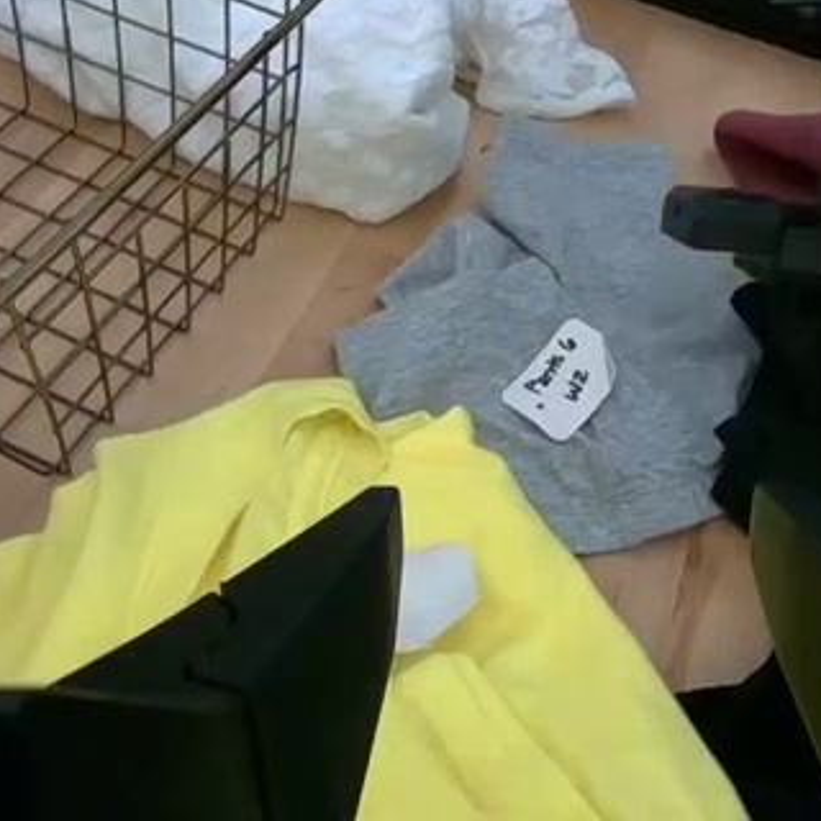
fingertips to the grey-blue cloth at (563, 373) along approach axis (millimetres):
233
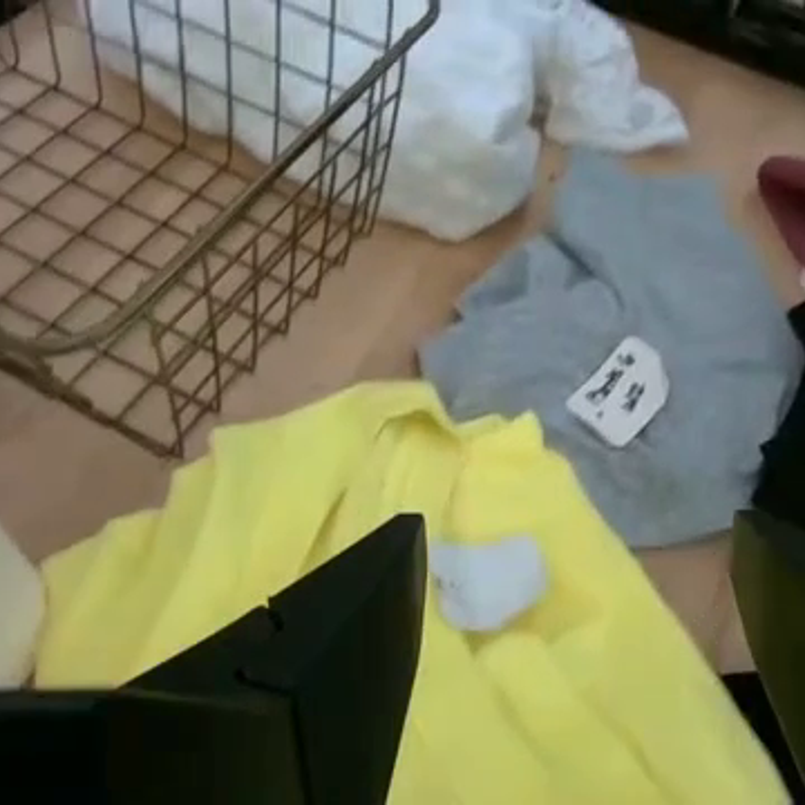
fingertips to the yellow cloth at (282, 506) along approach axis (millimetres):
134
